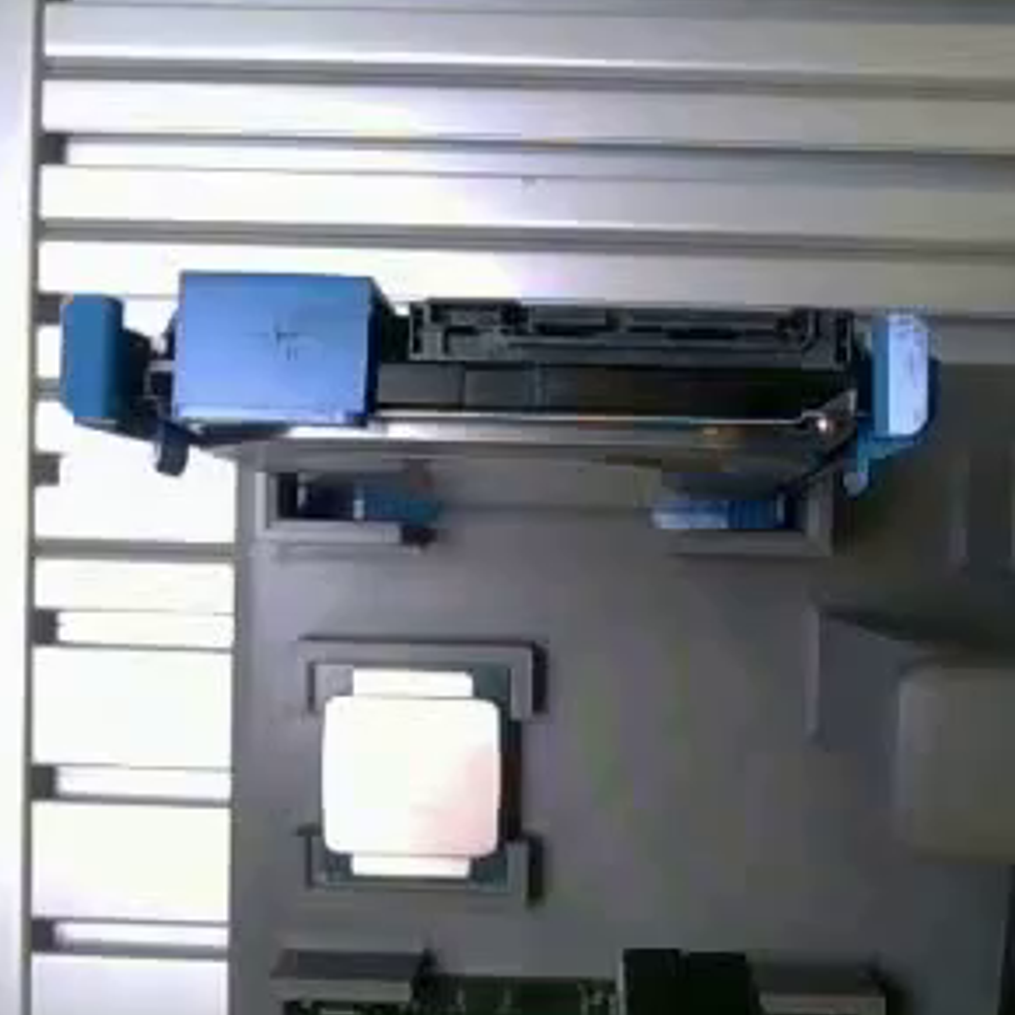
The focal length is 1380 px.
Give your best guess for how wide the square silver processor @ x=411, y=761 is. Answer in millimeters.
I'd put it at 42 mm.
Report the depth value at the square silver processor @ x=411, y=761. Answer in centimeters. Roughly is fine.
The depth is 33 cm.
